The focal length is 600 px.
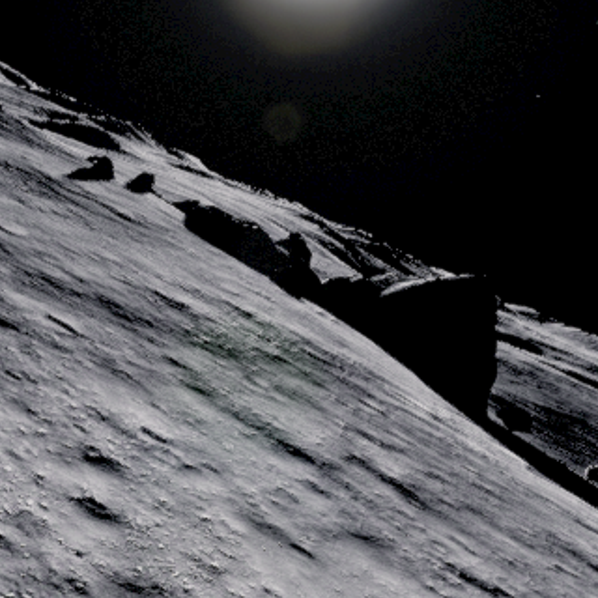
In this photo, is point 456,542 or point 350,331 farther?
point 350,331

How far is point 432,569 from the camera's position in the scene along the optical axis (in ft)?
31.5

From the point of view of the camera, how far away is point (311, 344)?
20740 millimetres

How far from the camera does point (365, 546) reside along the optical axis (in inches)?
365

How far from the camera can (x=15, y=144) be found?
34.2 metres

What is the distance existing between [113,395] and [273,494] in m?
2.94

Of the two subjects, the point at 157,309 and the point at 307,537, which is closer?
the point at 307,537

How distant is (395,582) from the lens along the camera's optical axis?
8752 millimetres

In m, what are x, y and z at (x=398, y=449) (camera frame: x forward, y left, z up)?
(14.22, -2.17, -3.13)

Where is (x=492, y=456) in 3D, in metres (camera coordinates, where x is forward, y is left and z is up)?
(18.00, -5.30, -4.12)

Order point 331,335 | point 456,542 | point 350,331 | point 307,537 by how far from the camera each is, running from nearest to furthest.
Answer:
point 307,537
point 456,542
point 331,335
point 350,331

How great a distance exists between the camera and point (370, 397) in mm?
17704

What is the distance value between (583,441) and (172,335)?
52444 millimetres

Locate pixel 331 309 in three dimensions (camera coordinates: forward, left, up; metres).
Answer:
(36.63, -1.89, -0.31)

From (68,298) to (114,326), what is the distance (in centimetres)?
139

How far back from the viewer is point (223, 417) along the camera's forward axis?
11225 mm

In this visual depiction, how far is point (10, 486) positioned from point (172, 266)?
52.7 feet

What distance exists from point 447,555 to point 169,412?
4840mm

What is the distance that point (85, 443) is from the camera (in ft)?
26.9

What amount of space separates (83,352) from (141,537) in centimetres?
484

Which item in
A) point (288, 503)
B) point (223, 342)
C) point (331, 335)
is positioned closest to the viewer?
point (288, 503)

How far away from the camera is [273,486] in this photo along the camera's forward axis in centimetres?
965
